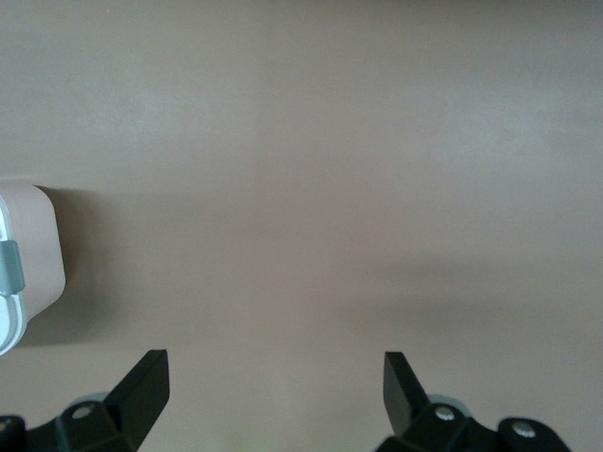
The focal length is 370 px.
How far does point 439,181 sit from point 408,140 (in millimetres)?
84

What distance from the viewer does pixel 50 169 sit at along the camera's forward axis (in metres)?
0.56

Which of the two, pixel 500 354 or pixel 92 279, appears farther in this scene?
pixel 500 354

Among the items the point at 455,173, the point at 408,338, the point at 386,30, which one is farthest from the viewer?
the point at 408,338

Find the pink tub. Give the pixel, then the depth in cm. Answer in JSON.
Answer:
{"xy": [31, 255], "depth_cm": 49.1}

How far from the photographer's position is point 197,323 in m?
0.61

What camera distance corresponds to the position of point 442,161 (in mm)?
583

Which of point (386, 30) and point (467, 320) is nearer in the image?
point (386, 30)

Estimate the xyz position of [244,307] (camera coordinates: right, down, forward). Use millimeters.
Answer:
(-94, 134, 609)

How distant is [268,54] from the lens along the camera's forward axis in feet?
1.81

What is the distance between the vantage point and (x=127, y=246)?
0.59 metres

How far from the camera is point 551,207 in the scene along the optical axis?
600mm

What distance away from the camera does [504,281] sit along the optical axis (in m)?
0.62

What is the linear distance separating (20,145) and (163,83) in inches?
9.45

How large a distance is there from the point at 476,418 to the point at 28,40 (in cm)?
95.0

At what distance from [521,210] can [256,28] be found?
51.0cm

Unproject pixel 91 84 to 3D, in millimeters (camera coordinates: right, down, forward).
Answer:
(-315, -213, 549)

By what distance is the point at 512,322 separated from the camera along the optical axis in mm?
627
